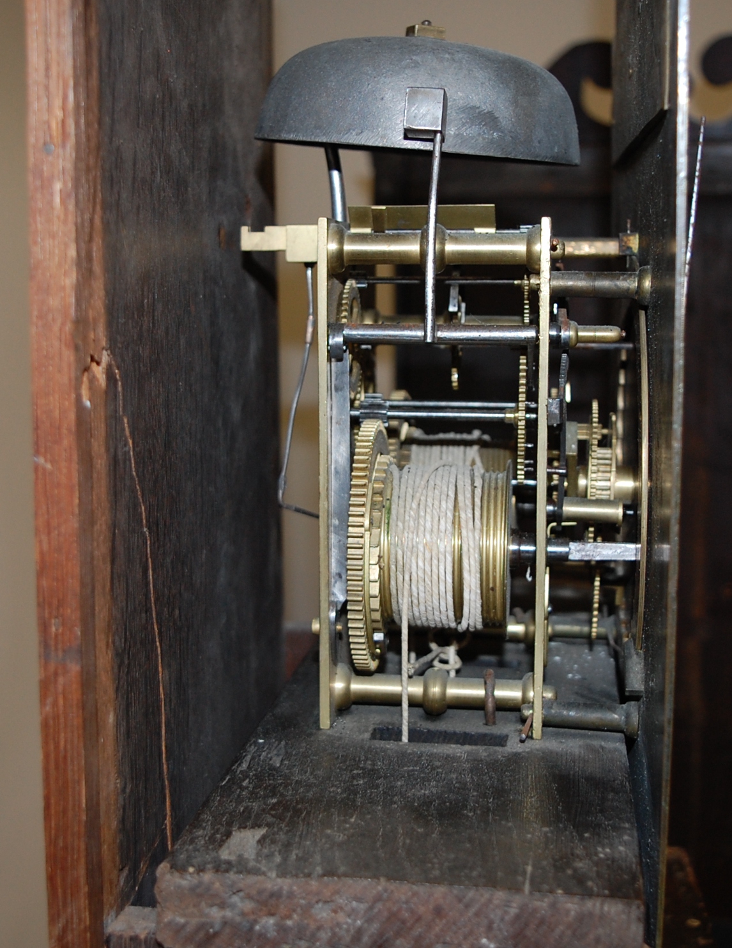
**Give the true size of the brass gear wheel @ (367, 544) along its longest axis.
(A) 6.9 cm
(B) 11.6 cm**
(A) 6.9 cm

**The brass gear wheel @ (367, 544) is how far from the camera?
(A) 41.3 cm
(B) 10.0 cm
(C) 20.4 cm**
(A) 41.3 cm

